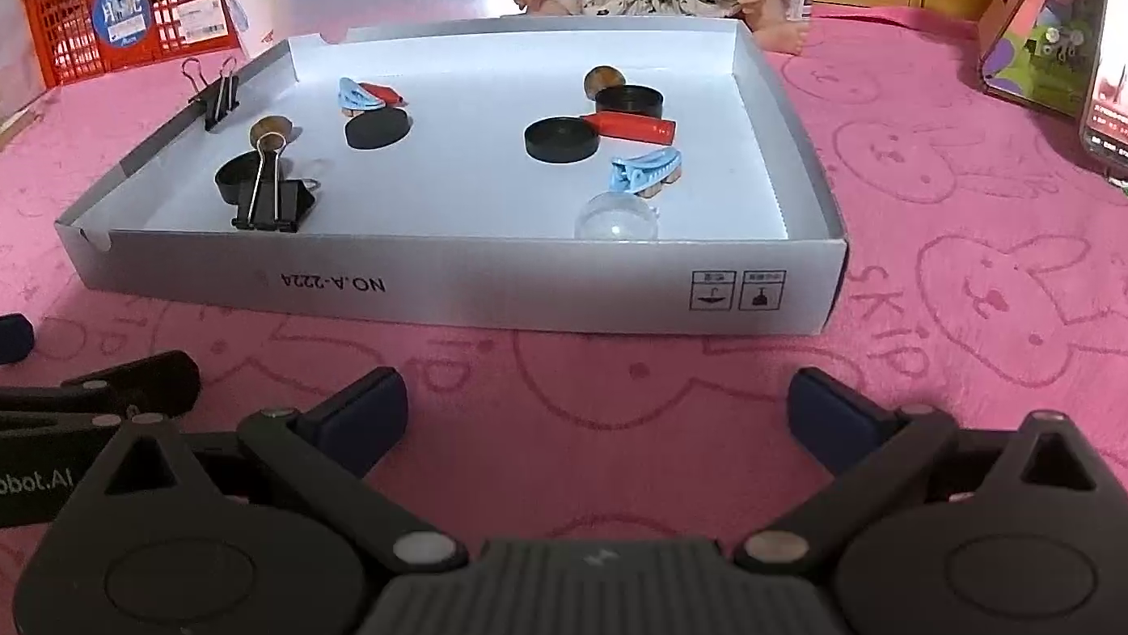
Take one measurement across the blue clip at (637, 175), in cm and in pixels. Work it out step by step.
Physical size: about 3.1 cm
Opposite edges: (609, 182), (681, 165)
Size in the image = sqrt((681 - 609)^2 + (182 - 165)^2) = 74 px
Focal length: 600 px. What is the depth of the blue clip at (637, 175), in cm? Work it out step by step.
Distance = focal length * physical size / size in the image = 600 * 3.1 / 74 = 25.1 cm
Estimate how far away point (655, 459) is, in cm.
14.6
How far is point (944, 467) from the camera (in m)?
0.076
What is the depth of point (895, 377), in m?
0.163
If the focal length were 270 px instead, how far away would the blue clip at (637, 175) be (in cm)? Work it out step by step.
Distance = focal length * physical size / size in the image = 270 * 3.1 / 74 = 11.3 cm
